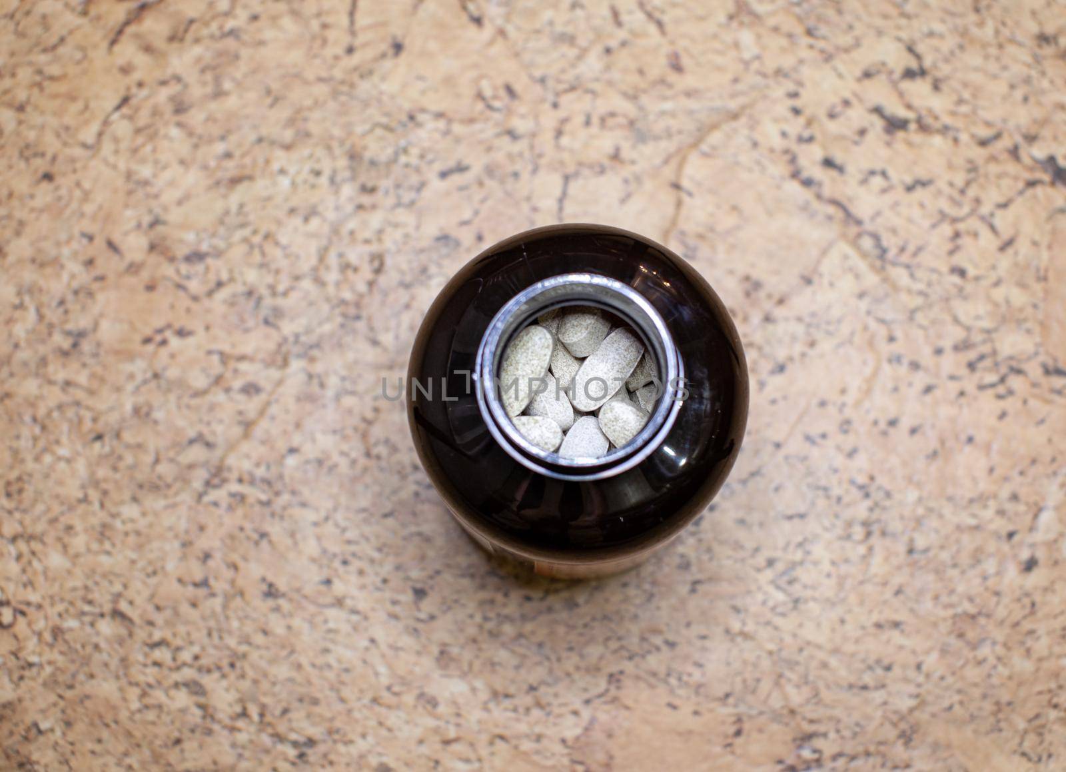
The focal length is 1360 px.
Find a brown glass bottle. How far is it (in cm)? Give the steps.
Pixel: (552, 484)
Edges: (555, 574), (597, 225)
Span in pixels = sqrt((597 - 555)^2 + (574 - 225)^2) = 352 px
True span ≈ 6.9 cm
Distance = focal length * true span / span in pixels = 1360 * 6.9 / 352 = 26.7 cm
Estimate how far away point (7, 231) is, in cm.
35.0
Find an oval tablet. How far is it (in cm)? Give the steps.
Pixel: (524, 367)
Edges: (508, 413), (538, 326)
Span in pixels = sqrt((538 - 508)^2 + (413 - 326)^2) = 92 px
True span ≈ 1.9 cm
Distance = focal length * true span / span in pixels = 1360 * 1.9 / 92 = 28.1 cm
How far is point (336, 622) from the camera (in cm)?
33.5
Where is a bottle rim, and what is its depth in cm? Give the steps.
Pixel: (564, 299)
Edges: (551, 278), (609, 475)
Span in pixels = sqrt((609 - 551)^2 + (475 - 278)^2) = 205 px
True span ≈ 3.9 cm
Distance = focal length * true span / span in pixels = 1360 * 3.9 / 205 = 25.9 cm
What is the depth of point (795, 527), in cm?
33.7
